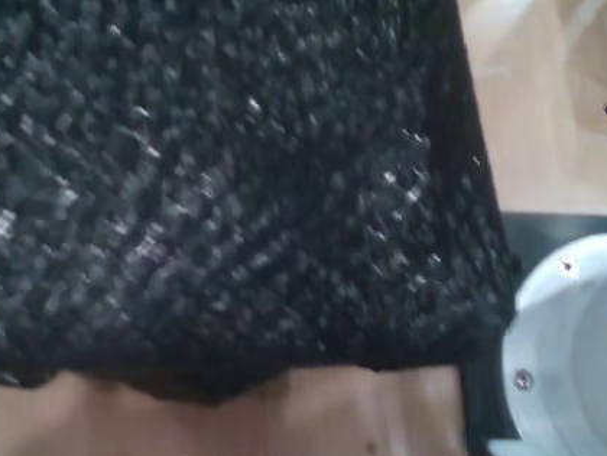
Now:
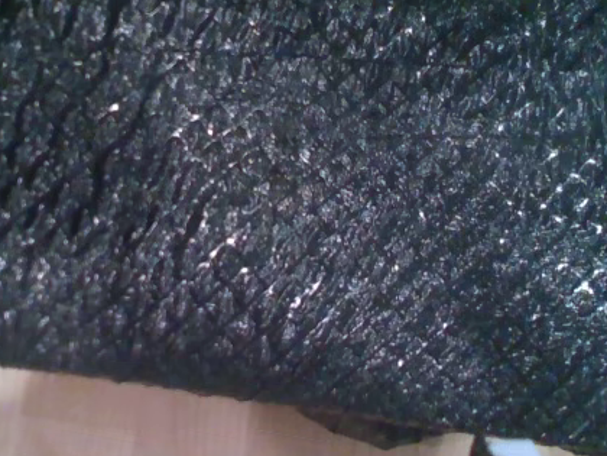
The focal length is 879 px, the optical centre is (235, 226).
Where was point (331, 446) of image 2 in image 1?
[176, 416]
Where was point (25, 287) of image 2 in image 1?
out of view
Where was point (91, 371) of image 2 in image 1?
out of view
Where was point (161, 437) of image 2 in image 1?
out of view
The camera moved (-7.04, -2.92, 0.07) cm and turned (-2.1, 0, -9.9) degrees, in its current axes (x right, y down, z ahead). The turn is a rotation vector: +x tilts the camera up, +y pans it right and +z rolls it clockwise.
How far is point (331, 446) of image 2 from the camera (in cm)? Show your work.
In image 1: (176, 416)
Lens distortion: small
With the camera's turn undone = (176, 416) rotated by (2.1, 0, 9.9) degrees = (148, 370)
Disparity in x = 148 - 331 = -183 px
Pixels from centre = 148 - 235 = -87 px
Depth = (focal length * move right - pixels from centre * move ahead) / disparity = (879 * (-7.04) - (-87) * 0.07) / (-183) = (-6188.16 - (-6.09)) / (-183) = -6182.07 / (-183) = 33.8 cm
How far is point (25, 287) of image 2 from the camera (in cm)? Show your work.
In image 1: out of view, so can't triangulate
Estimated depth: about 23.7 cm
